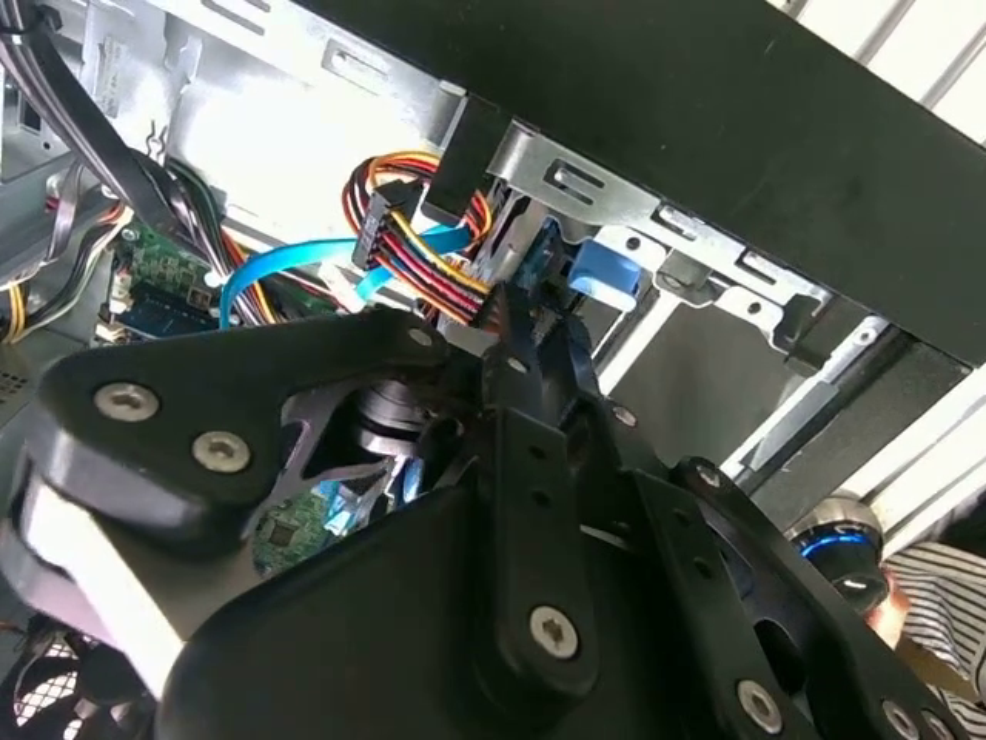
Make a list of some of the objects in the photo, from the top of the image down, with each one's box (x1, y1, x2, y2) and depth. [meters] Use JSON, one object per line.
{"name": "black cable bundle", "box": [0, 0, 185, 240], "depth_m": 0.145}
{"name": "multicolored power cable", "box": [342, 151, 493, 324], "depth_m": 0.150}
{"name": "green circuit board", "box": [128, 225, 217, 310], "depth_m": 0.301}
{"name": "green circuit board", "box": [253, 492, 331, 575], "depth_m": 0.412}
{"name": "black computer fan", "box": [0, 618, 154, 740], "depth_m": 0.322}

